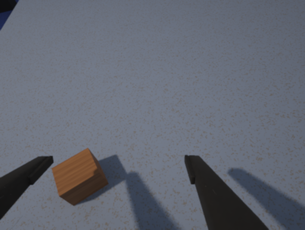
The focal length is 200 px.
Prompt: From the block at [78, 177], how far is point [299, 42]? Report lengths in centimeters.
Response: 25.1 centimeters

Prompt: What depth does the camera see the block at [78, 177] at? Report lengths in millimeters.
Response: 132 millimeters

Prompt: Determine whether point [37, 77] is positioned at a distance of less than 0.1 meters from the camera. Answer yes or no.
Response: no

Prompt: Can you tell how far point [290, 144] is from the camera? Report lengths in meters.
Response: 0.145 meters

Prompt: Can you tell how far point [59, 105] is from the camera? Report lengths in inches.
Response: 8.3 inches

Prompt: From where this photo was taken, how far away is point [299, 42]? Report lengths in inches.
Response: 8.5 inches

